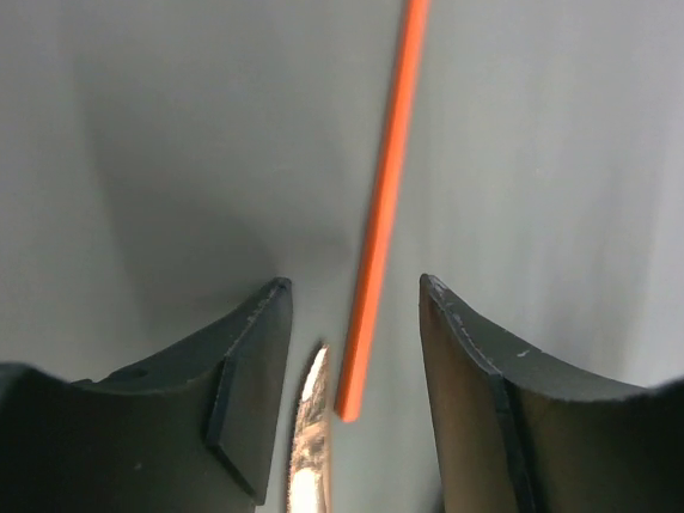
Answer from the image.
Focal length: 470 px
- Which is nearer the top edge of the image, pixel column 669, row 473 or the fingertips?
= the fingertips
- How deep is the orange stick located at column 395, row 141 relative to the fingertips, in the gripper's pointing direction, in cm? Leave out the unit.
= 4.3
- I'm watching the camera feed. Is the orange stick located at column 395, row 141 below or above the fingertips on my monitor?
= above
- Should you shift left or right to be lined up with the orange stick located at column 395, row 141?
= right
